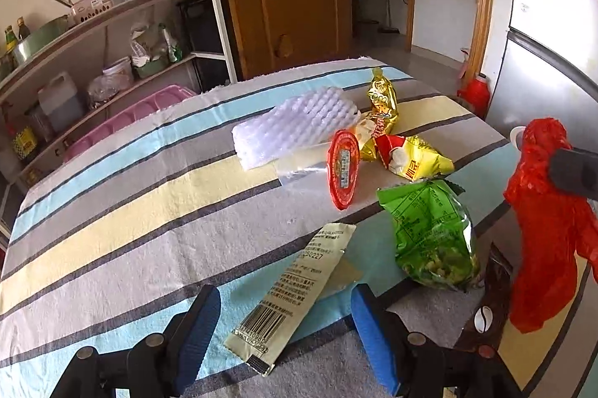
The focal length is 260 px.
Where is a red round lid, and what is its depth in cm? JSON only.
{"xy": [344, 149], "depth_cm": 13.7}
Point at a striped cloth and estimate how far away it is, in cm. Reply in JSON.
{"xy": [157, 213], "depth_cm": 16.7}
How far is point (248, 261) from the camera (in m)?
0.139
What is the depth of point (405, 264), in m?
0.117
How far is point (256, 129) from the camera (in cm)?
15.7
